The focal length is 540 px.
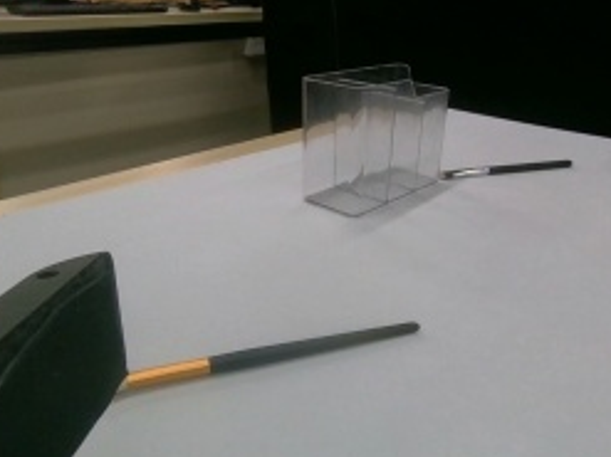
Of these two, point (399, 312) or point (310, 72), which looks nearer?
point (399, 312)

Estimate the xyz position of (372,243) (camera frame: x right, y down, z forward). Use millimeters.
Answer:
(48, 11, 382)

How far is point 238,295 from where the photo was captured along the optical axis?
12.56 inches

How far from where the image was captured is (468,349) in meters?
0.270

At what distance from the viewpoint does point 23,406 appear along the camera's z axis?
2.57 inches

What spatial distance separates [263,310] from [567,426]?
163 millimetres

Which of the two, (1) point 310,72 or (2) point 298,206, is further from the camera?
(1) point 310,72

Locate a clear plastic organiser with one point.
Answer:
(374, 139)

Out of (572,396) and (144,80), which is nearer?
(572,396)

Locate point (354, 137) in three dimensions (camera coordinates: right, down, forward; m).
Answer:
(0.037, -0.068, 0.400)

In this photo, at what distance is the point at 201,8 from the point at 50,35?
839 mm

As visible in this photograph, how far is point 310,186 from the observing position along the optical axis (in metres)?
0.442

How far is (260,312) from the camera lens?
0.302m

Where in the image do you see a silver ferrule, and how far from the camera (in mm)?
(468,174), 510 mm

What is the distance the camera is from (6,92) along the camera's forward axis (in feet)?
4.490

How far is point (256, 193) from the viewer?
47.1 cm

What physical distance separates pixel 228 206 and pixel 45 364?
0.377m

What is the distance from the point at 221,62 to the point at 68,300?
1.726 m

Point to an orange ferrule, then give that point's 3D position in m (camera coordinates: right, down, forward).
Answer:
(171, 374), at (-0.060, 0.066, 0.245)

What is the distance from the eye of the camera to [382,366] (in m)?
0.258
